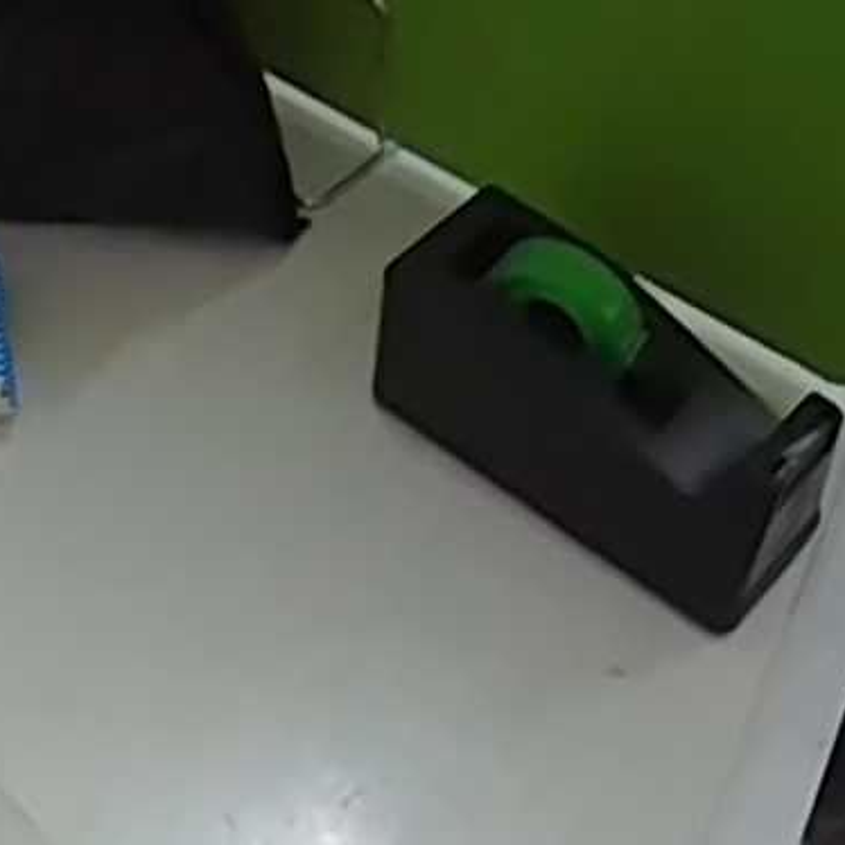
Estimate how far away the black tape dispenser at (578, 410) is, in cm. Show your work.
Edge pixels: (389, 262), (806, 541)
Physical span ~ 16.6 cm
Span in pixels = sqrt((806 - 389)**2 + (541 - 262)**2) = 502 px
Focal length ~ 1520 px
Depth = focal length * physical span / span in pixels = 1520 * 16.6 / 502 = 50.3 cm
